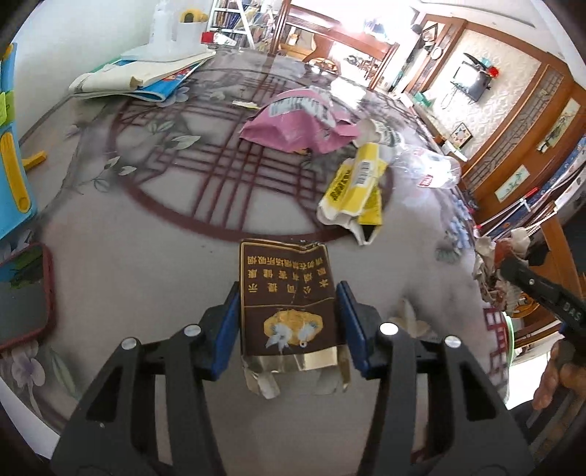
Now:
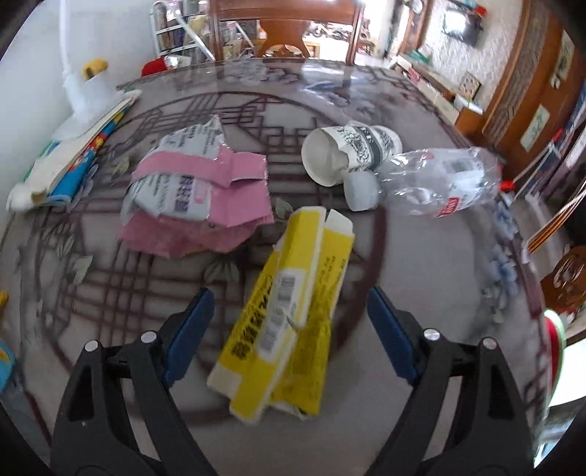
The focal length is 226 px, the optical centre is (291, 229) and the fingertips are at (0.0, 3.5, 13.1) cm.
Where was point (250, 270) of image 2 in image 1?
[327, 171]
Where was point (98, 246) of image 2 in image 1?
[207, 132]
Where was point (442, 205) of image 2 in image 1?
[424, 177]
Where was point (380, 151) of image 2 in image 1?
[394, 140]
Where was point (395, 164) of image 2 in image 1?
[402, 149]
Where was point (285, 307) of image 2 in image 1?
[366, 171]
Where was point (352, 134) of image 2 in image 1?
[383, 127]
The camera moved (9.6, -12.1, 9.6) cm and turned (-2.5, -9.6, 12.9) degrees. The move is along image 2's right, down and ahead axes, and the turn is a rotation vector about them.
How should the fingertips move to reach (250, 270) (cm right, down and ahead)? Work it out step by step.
In image 1: (327, 171)
Lens distortion: small
Corrected for the turn = (327, 171) rotated by (2.5, 9.6, -12.9) degrees = (352, 147)
Shift in y = 147 - 270 = -123 px
Pixels from centre = 147 - 229 = -82 px
Depth = (focal length × move down - pixels from centre × move ahead) / shift = (226 × (-12.1) - (-82) × 9.6) / (-123) = (-2734.6 - (-787.2)) / (-123) = -1947.4 / (-123) = 15.8 cm
Right of the camera = (x - centre x) × depth / focal length = (250 - 291) × 15.8 / 226 = -2.9 cm
Down from the camera = (y - centre y) × depth / focal length = (270 - 229) × 15.8 / 226 = 2.9 cm
Offset = (right, down, depth) - fingertips = (-2.9, 2.9, 15.8) - (0.0, 3.5, 13.1) = (-2.9, -0.6, 2.7) cm
Between the fingers? no
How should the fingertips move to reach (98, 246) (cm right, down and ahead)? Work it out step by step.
In image 1: (207, 132)
Lens distortion: too large to triangulate
Depth ≈ 15.3 cm
Right of the camera ≈ -18.0 cm
Down from the camera ≈ 1.6 cm
Offset = (right, down, depth) - fingertips = (-18.0, 1.6, 15.3) - (0.0, 3.5, 13.1) = (-18.0, -1.9, 2.2) cm
Between the fingers? no
